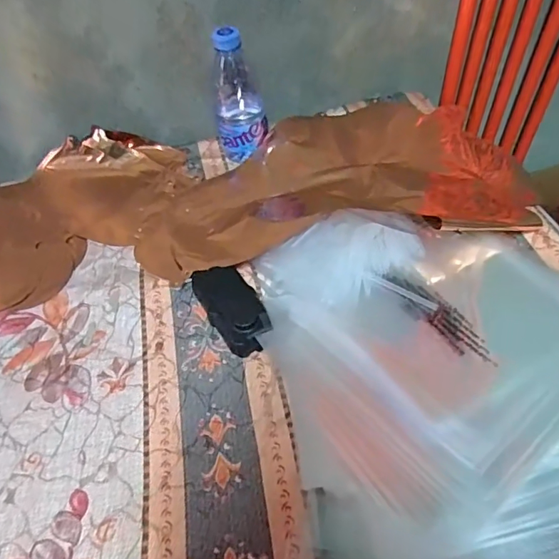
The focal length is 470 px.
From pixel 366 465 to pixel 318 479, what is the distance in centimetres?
3.7

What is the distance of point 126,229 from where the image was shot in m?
0.565

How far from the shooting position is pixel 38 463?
1.298 ft

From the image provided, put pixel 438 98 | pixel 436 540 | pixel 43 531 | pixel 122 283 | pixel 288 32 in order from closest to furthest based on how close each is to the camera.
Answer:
1. pixel 436 540
2. pixel 43 531
3. pixel 122 283
4. pixel 288 32
5. pixel 438 98

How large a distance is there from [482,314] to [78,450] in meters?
0.373

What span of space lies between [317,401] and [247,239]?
199 millimetres

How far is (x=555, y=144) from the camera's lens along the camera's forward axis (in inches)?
34.58

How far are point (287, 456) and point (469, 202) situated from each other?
33.2cm

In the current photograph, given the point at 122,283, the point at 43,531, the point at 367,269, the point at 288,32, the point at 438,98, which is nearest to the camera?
the point at 43,531

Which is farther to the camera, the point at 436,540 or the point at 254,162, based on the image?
the point at 254,162

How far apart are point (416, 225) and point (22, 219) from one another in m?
0.477

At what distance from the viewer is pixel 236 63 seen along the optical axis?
0.544 meters

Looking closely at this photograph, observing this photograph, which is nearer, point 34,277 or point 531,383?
point 531,383

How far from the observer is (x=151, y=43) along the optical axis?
0.551 m

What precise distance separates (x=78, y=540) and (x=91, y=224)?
35.8cm

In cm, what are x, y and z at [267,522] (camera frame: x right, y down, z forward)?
(-0.9, 18.2, 34.9)

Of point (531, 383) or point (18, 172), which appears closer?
point (531, 383)

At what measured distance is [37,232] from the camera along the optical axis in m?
0.570

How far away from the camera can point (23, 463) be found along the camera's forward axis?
395 millimetres

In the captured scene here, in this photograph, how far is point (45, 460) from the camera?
0.397 m

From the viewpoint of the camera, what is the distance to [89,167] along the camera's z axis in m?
0.629

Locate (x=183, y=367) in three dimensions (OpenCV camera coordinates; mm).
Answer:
(-91, 84, 446)

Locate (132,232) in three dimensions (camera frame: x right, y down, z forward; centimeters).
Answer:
(-17.6, -5.7, 56.1)
